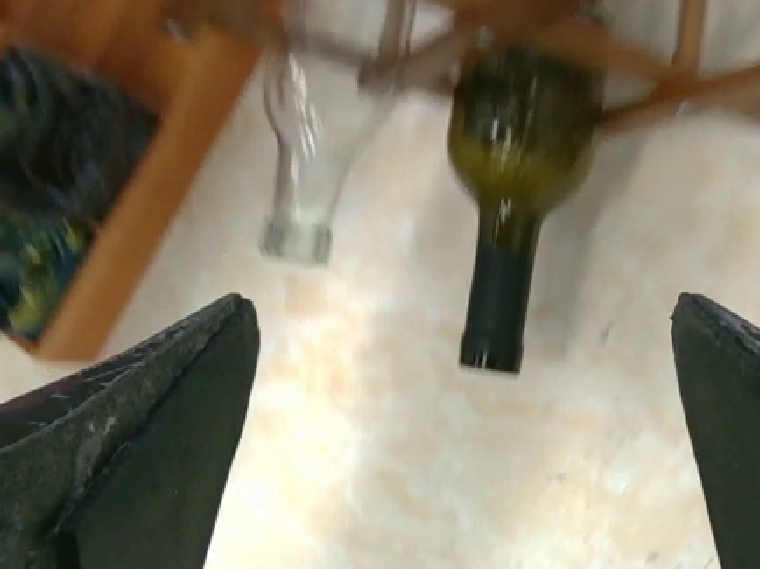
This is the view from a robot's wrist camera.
Query: How far forward until the jaws are level with the wine bottle at 529,98? Answer in mm.
Result: 185 mm along the approach axis.
Query: Which direction and how far sideways to align the fingertips with the wine bottle at 529,98? Answer in mm.
Result: I'd say 25 mm right.
